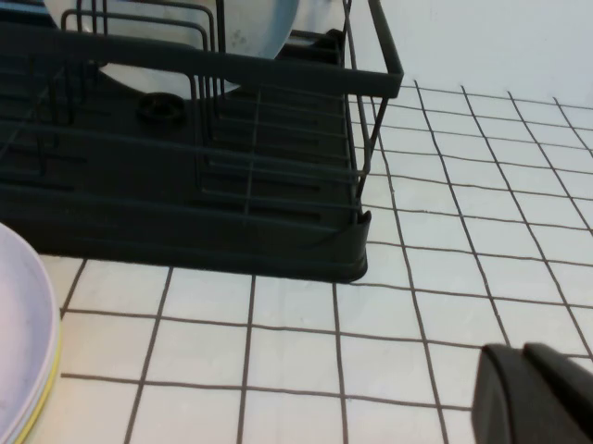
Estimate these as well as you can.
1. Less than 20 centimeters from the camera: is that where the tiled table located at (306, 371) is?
no
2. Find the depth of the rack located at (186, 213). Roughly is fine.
34 centimeters
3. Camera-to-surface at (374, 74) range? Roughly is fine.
25 centimeters
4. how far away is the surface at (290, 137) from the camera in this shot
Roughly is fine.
46 centimeters
